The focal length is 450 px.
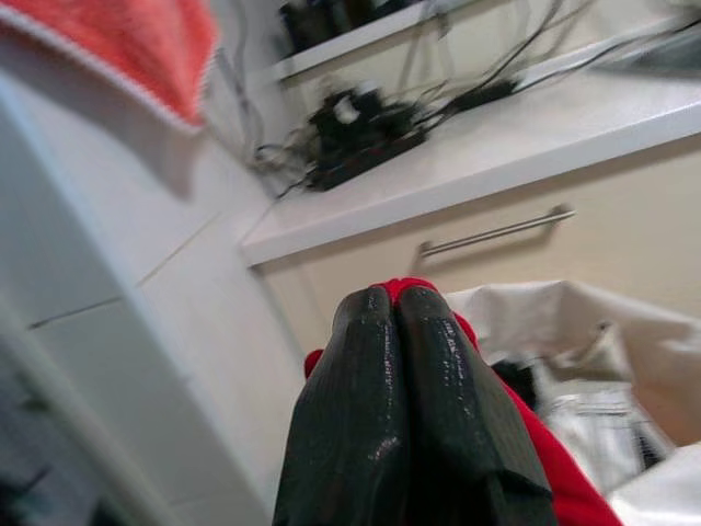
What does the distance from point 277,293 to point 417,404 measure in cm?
60.8

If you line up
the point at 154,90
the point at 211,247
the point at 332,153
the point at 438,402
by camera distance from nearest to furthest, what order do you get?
the point at 438,402 < the point at 154,90 < the point at 211,247 < the point at 332,153

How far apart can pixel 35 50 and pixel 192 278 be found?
0.241 metres

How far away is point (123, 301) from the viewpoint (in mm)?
396

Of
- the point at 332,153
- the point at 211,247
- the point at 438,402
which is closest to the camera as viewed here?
the point at 438,402

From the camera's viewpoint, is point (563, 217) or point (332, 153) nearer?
point (563, 217)

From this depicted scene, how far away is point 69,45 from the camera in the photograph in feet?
1.138

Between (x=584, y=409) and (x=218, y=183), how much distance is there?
0.507 metres

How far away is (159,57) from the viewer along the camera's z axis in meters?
0.403

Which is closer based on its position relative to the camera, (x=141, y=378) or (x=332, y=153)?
(x=141, y=378)

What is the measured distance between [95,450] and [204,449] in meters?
0.113

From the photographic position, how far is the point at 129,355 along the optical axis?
0.421 meters

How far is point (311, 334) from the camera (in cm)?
68.2

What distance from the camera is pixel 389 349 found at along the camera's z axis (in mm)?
70

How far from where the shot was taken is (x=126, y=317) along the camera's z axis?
0.403 m

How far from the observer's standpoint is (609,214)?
55.6 centimetres

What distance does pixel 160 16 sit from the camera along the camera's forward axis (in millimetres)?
408

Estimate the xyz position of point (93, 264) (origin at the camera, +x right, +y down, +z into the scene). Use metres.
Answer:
(-0.225, -0.002, 0.380)

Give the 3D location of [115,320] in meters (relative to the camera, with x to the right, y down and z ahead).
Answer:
(-0.219, 0.049, 0.405)

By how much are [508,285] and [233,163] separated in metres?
0.428

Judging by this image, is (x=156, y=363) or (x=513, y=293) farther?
(x=513, y=293)

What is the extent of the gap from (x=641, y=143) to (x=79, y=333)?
0.634m

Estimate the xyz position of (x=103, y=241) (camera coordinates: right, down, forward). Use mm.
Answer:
(-214, -21, 377)
